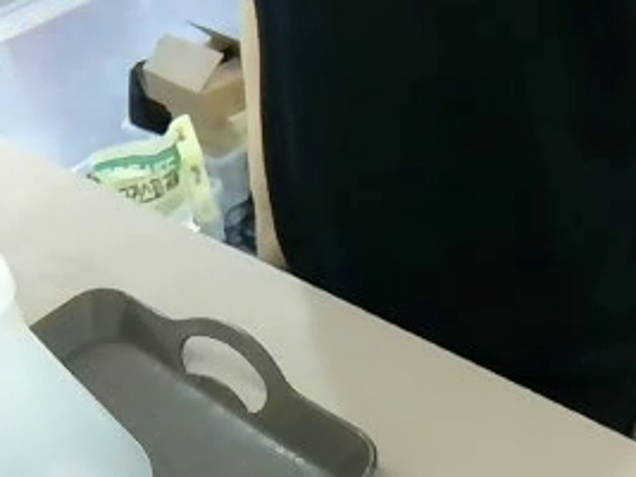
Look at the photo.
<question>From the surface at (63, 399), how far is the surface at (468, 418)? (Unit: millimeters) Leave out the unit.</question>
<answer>233</answer>
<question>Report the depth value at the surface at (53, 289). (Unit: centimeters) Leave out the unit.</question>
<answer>67.9</answer>
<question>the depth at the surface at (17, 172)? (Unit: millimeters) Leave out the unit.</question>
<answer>870</answer>
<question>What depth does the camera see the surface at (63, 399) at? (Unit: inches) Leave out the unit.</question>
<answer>16.2</answer>
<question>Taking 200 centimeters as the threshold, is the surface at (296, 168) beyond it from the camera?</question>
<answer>no</answer>
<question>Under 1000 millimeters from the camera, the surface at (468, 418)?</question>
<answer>yes</answer>
